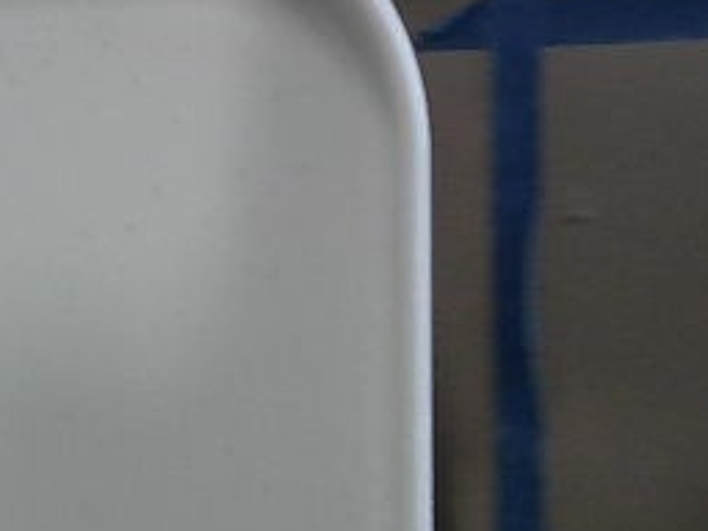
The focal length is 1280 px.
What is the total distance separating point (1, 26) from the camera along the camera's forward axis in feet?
0.687

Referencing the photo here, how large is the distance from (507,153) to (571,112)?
0.014 meters

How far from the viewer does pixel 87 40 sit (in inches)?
8.21

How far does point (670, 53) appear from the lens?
9.34 inches

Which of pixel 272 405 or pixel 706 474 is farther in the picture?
pixel 706 474

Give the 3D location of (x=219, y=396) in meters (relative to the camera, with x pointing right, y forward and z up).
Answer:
(-0.021, 0.201, -0.021)

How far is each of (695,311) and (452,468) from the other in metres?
0.055

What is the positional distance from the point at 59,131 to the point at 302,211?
0.135 ft

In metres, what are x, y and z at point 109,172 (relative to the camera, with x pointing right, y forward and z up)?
(-0.039, 0.202, 0.015)

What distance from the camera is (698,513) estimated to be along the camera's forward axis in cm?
24.2

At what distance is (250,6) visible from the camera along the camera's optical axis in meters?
0.213

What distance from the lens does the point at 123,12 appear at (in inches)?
8.30

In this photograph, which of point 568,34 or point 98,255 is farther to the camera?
point 568,34

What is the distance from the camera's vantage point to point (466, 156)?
0.247m

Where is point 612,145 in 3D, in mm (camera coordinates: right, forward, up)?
(48, 241, 23)

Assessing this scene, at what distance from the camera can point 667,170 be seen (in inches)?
9.40

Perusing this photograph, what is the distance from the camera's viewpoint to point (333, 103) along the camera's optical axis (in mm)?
211

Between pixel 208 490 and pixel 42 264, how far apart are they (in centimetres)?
4.4

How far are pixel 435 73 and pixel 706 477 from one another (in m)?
0.091

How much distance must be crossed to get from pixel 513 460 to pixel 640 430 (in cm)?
2.5

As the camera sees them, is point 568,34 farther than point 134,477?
Yes
